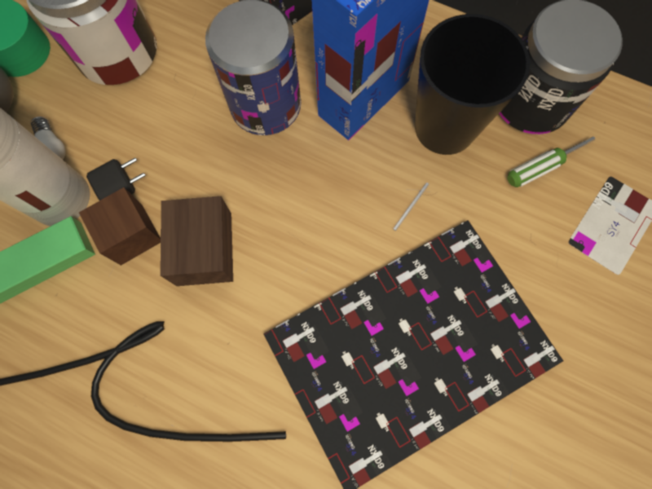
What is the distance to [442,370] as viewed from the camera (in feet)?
1.401

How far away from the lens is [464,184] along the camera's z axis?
1.595ft

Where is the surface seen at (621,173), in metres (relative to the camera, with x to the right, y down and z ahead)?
(0.292, -0.070, 0.487)

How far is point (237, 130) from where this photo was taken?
1.659 feet

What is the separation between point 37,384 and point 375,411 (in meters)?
0.300

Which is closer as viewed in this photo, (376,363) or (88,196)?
(376,363)

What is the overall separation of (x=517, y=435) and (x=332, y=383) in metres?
0.164

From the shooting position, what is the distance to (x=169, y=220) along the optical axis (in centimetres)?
43.1

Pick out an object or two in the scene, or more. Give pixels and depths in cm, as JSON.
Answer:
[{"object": "book", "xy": [410, 354], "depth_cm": 43.1}, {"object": "screwdriver", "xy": [542, 165], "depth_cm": 47.1}, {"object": "jar", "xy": [563, 64], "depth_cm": 40.4}]

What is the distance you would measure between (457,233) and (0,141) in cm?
37.9

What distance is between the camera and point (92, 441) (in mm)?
425

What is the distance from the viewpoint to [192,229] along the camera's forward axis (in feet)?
1.406

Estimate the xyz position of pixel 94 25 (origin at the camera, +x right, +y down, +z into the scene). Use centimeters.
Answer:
(-20.5, -19.4, 43.8)

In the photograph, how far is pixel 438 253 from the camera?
0.456 m

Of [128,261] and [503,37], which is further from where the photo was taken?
[128,261]

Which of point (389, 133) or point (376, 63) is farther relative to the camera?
point (389, 133)

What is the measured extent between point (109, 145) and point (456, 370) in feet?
1.318

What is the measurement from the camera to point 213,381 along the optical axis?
438mm
